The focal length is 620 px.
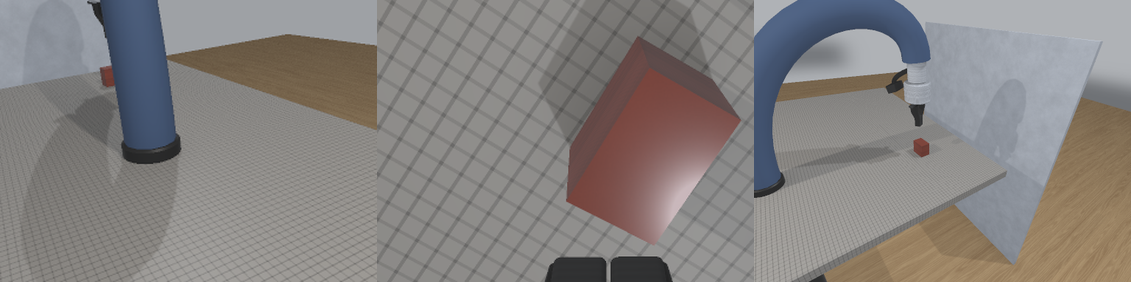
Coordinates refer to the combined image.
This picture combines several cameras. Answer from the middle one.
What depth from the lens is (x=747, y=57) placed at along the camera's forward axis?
0.728 ft

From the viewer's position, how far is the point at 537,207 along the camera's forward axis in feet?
0.81

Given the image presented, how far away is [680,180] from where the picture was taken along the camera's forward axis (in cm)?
19.1

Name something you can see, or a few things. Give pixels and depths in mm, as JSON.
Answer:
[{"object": "block", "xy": [648, 142], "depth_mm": 187}]

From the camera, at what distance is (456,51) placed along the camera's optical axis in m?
0.23

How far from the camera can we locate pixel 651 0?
0.22m

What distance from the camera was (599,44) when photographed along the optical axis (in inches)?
8.75

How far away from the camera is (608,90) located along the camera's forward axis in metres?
0.22

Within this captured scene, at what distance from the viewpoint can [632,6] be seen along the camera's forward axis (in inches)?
8.53

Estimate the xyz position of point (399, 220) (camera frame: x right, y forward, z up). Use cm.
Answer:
(-6.5, 25.1, -3.1)
